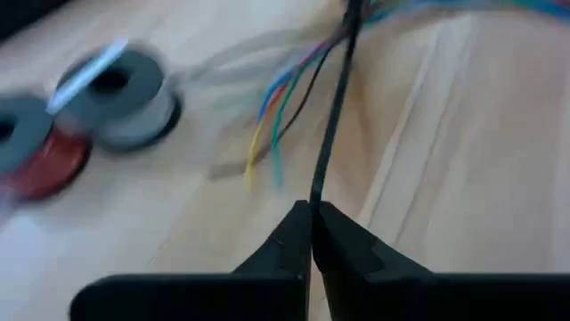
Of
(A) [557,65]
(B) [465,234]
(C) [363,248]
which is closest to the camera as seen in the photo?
(C) [363,248]

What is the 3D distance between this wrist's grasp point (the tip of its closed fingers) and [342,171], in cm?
7.1

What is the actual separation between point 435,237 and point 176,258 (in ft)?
0.46

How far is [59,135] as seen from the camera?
182 mm

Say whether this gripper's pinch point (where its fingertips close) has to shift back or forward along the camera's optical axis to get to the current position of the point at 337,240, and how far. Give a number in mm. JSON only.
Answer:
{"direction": "back", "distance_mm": 36}

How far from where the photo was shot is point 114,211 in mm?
171

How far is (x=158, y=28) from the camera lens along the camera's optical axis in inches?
9.89

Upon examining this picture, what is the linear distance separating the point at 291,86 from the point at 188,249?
0.13m

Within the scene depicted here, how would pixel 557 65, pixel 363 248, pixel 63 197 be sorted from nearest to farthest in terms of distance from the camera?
1. pixel 363 248
2. pixel 63 197
3. pixel 557 65

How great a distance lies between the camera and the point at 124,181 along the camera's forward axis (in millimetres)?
181

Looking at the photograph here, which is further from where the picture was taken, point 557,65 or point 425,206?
point 557,65

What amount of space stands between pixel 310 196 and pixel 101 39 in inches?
9.26

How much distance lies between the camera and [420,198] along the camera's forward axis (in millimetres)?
164

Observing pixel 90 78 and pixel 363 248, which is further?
pixel 90 78

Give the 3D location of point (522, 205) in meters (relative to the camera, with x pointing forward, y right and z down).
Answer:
(0.158, 0.130, 0.024)

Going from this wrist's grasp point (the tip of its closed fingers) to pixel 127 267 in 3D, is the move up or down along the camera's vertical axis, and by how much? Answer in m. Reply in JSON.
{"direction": "down", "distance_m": 0.037}

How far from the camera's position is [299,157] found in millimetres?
182

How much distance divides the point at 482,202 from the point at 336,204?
0.268 feet

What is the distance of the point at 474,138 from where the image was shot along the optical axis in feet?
0.59

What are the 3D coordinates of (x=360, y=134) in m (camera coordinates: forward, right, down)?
(0.187, 0.047, -0.019)

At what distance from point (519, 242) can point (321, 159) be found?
11.3 centimetres

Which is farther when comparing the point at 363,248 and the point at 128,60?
the point at 128,60

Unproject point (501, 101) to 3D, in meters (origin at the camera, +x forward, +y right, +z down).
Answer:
(0.194, 0.145, -0.042)

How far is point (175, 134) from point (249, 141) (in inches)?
2.07

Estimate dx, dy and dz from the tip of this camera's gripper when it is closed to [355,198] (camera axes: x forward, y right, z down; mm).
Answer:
(57, 29, 1)

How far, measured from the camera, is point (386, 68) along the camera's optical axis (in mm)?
214

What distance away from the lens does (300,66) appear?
8.65 inches
